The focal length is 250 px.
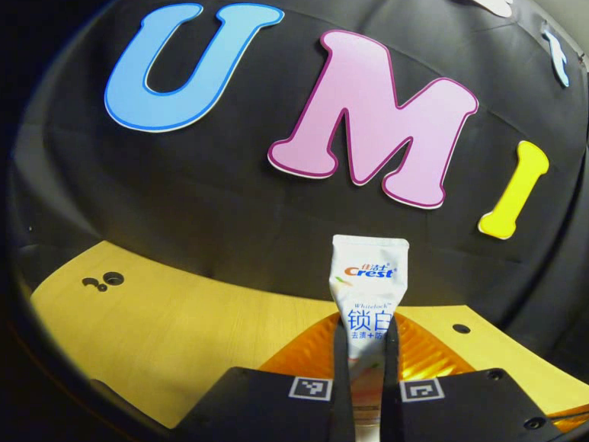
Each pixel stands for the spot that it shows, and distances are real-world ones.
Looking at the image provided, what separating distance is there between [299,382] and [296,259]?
433mm

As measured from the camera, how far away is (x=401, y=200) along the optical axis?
0.433 meters

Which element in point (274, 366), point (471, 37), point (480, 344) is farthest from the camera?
point (480, 344)

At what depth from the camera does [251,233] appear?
47.1 centimetres

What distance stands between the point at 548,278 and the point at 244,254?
0.975 meters

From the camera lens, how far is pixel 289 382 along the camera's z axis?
0.072 meters

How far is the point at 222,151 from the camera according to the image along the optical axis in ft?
1.279

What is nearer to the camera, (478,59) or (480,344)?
(478,59)

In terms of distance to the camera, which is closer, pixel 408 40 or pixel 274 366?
pixel 274 366

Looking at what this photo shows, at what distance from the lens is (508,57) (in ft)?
0.916

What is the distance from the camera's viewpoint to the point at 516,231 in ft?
1.541

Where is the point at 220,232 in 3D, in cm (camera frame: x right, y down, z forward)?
(-14.8, 2.5, 47.1)

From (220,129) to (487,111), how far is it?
0.538 meters

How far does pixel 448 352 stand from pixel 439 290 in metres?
0.592

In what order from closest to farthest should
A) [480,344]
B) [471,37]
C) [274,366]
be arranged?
[274,366]
[471,37]
[480,344]

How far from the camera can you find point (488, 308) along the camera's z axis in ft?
1.972

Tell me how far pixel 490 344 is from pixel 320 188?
61.1 centimetres

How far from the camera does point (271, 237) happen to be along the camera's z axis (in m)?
0.476

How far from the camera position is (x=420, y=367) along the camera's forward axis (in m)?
0.075

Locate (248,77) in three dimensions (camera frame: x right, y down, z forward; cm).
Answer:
(-9.5, -25.9, 33.6)

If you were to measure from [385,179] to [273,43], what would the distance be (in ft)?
1.142

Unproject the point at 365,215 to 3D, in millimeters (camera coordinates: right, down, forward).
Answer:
(134, -12, 451)
